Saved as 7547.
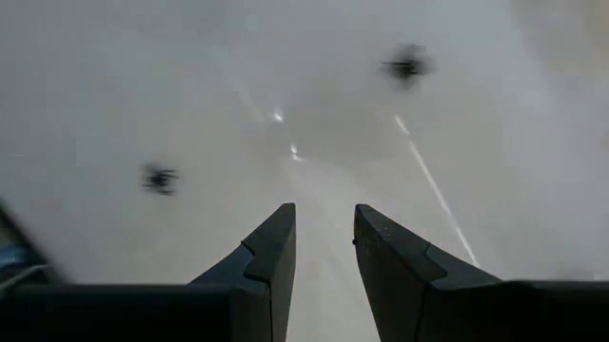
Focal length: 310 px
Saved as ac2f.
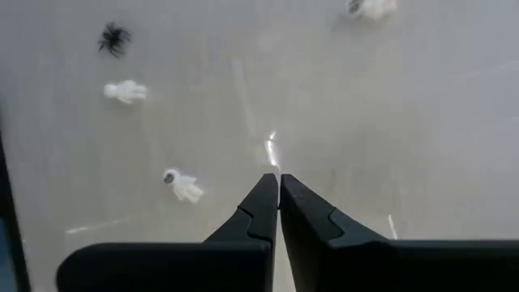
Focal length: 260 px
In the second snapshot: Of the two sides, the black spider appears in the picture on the left.
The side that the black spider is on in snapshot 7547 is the left.
